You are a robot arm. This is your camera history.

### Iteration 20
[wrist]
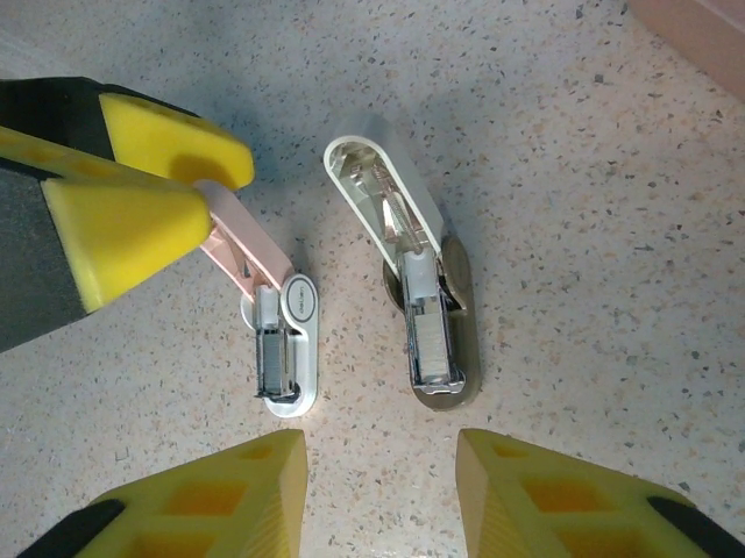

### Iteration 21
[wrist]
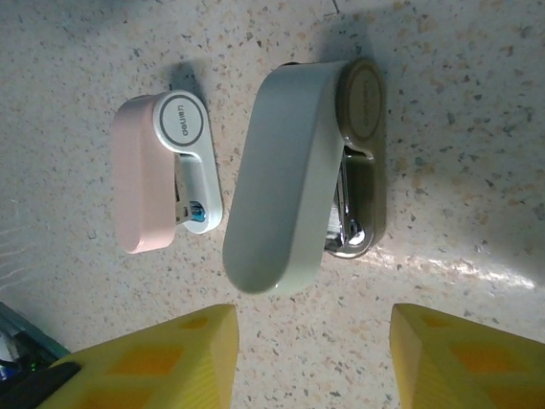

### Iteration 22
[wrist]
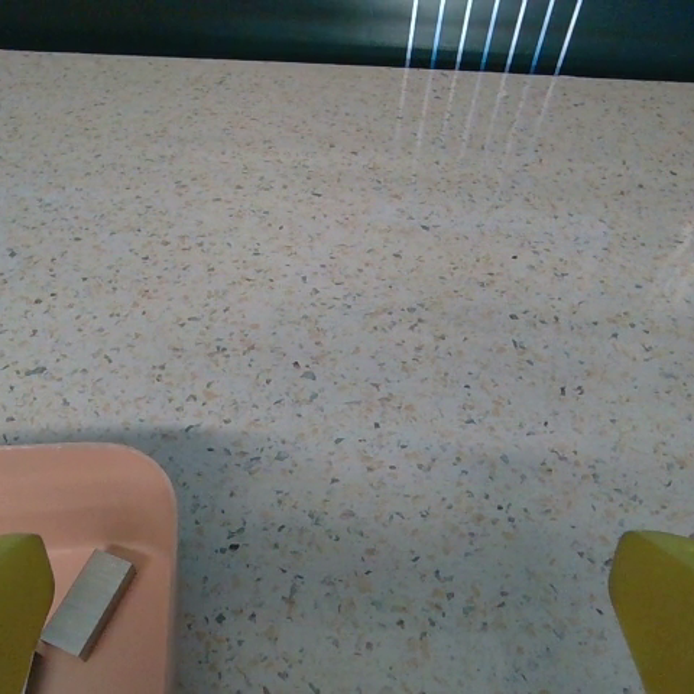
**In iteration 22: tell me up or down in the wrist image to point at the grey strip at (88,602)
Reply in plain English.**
Down, in the camera frame.

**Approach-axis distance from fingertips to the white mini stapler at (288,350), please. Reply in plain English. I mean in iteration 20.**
About 4.3 inches along the axis.

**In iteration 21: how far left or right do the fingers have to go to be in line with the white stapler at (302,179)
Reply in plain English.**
For the white stapler at (302,179): 0.1 inches to the left.

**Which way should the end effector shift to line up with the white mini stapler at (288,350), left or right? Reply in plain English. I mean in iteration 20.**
It's left for the white mini stapler at (288,350).

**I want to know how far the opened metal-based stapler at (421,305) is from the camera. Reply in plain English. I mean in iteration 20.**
Roughly 6.8 inches.

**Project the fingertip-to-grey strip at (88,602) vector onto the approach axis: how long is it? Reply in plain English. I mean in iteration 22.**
About 1.5 inches along the axis.

